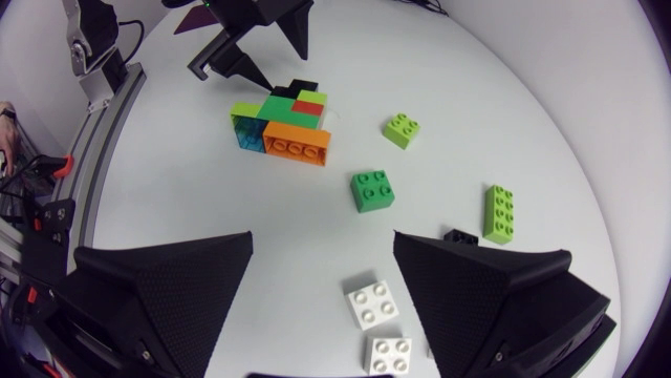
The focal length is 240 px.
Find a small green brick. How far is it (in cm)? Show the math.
Pixel: (402, 129)
Edge pixels: (390, 121), (412, 138)
Span in pixels = √((412 − 390)² + (138 − 121)²) = 28 px
Physical span ≈ 3.0 cm
Depth = focal length × physical span ÷ span in pixels = 240 × 3.0 ÷ 28 = 25.7 cm
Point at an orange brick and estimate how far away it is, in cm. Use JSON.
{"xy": [291, 142], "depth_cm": 22.6}
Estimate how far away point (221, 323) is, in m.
0.07
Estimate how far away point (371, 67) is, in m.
0.35
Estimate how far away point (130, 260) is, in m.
0.04
